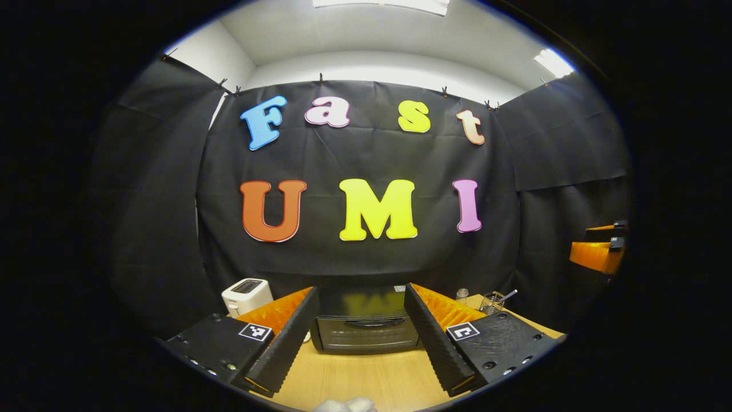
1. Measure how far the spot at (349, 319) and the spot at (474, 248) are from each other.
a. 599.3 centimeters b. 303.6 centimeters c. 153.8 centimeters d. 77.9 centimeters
d.
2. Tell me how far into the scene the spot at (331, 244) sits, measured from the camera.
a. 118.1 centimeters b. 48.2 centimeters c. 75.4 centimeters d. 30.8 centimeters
c.
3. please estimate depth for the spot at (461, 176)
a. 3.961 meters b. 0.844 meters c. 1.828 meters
b.
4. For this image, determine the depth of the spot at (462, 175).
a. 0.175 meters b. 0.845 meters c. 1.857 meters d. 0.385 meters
b.
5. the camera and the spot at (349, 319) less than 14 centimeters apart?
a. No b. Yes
a.
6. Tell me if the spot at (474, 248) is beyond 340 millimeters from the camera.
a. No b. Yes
b.
